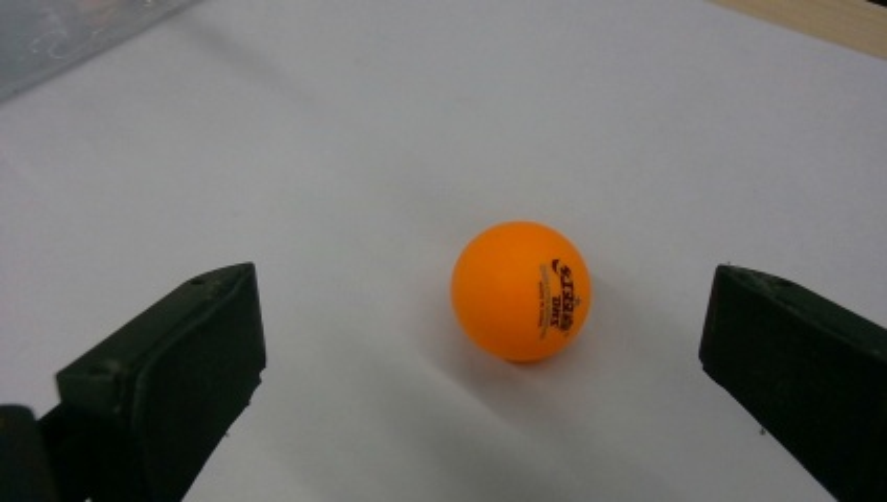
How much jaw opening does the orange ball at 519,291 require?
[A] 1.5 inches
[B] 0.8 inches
[A] 1.5 inches
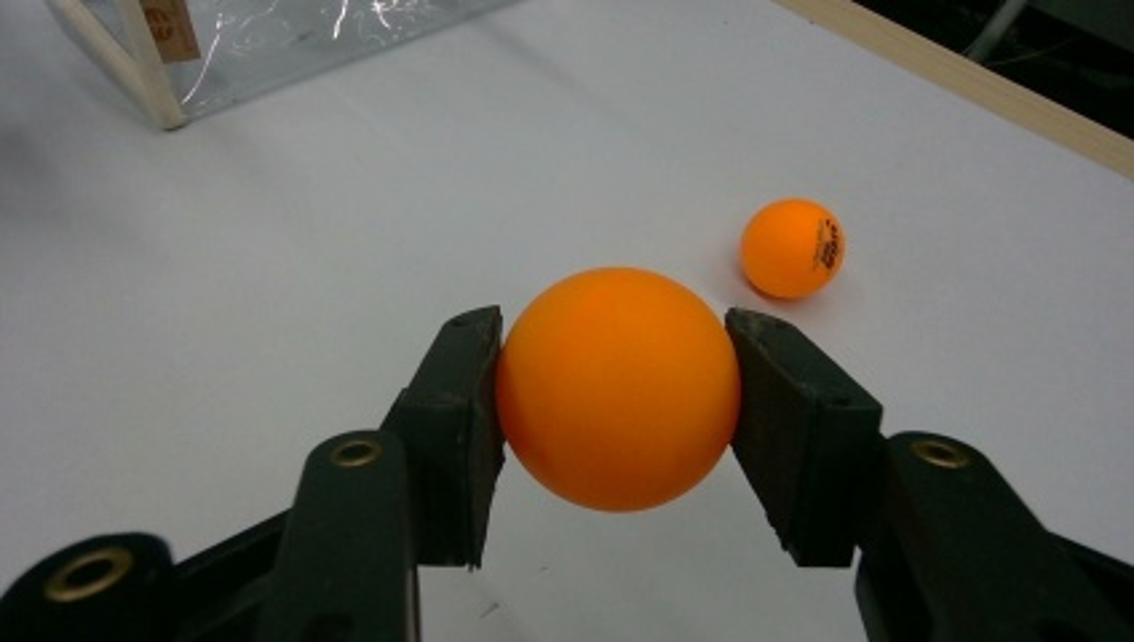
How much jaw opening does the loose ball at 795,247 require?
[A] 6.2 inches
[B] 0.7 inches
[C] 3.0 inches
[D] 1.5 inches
[D] 1.5 inches
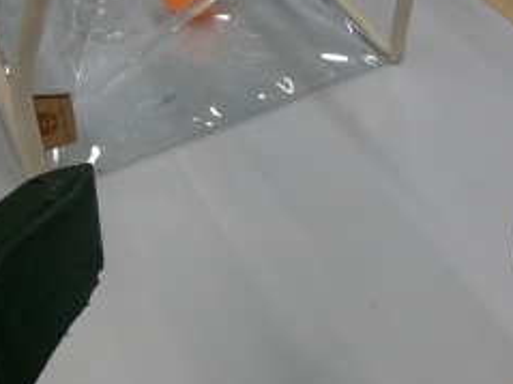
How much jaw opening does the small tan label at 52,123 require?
0.6 inches
